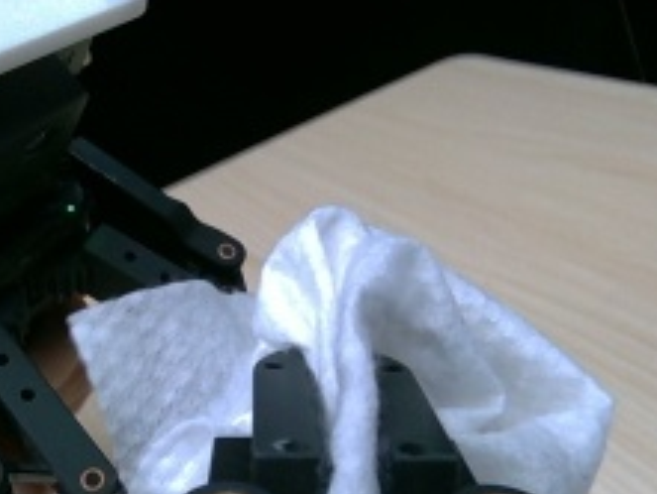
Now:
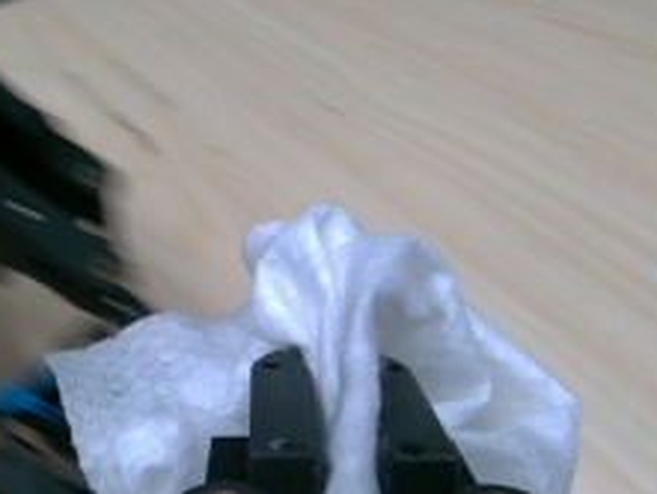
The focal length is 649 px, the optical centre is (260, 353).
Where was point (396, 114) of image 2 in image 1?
[476, 266]
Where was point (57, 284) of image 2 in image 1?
moved
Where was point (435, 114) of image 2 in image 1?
[510, 263]
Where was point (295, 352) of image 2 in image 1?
moved
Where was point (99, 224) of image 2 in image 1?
moved
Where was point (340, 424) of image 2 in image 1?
moved
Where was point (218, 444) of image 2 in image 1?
on the gripper
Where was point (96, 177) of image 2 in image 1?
moved
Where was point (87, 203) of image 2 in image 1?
moved
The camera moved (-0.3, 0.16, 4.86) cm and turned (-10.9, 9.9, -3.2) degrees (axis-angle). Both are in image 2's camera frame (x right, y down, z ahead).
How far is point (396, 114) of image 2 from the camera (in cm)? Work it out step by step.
Match in image 1: (476, 266)
Lens distortion: small
Corrected for the turn = (476, 266) rotated by (10.9, -9.9, 3.2) degrees = (371, 151)
Parallax in y = 151 − 114 = 37 px
Pixels from centre = 151 − 353 = -202 px
Depth = (focal length × move down − pixels from centre × move ahead) ÷ parallax = (649 × 0.16 − (-202) × 4.86) ÷ 37 = (103.84 − (-981.72)) ÷ 37 = 1085.56 ÷ 37 = 29.3 cm
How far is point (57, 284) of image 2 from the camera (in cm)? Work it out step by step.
Match in image 1: it moved, so can't triangulate
Depth ≈ 15.8 cm
